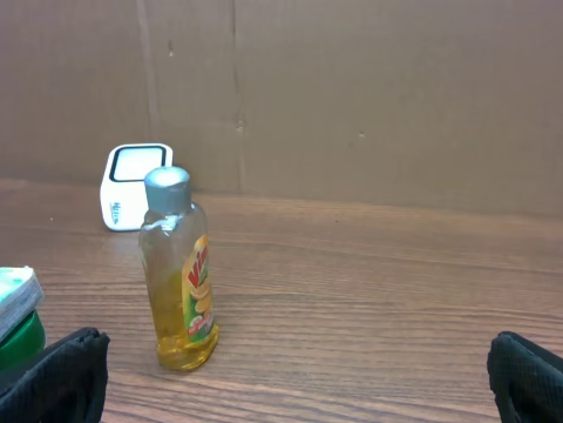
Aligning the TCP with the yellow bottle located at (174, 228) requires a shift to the left.
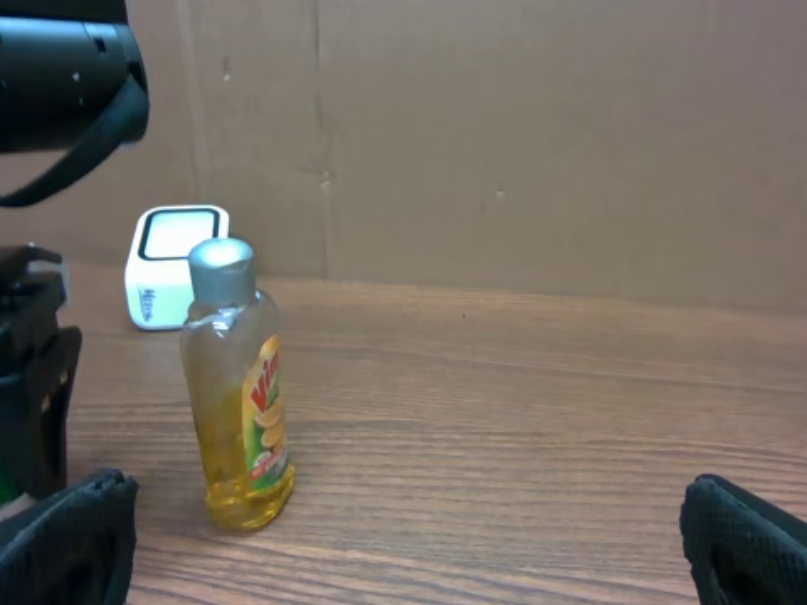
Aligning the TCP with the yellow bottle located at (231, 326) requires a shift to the left.
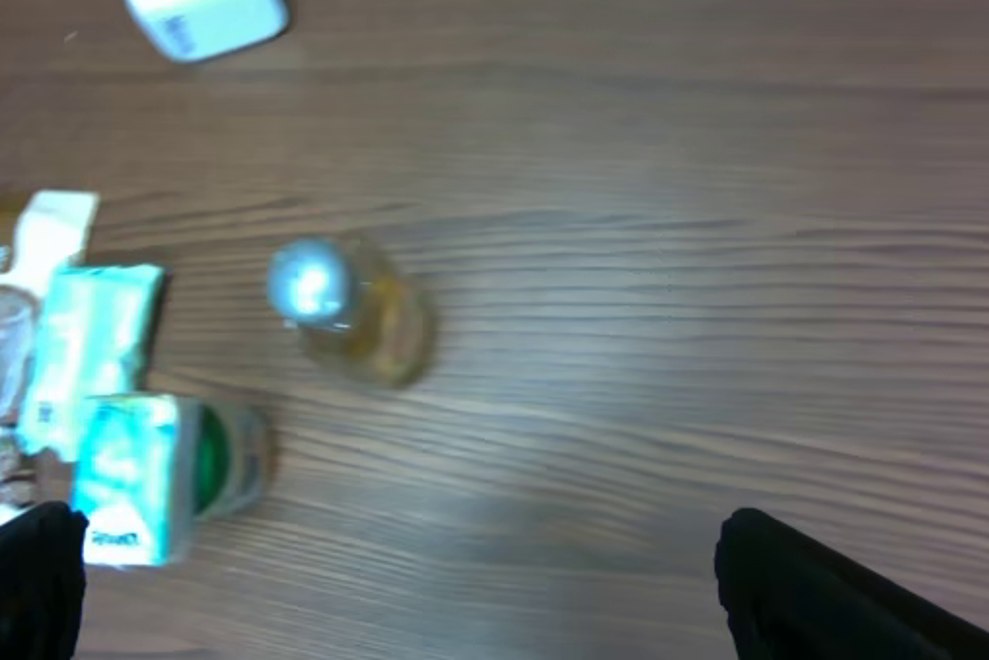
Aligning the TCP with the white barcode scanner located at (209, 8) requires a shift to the left.
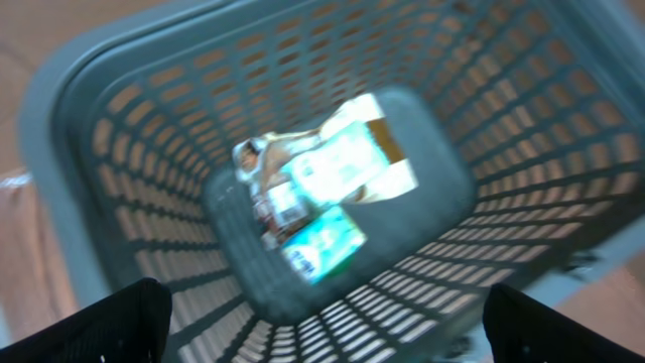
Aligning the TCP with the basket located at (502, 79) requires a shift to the right.
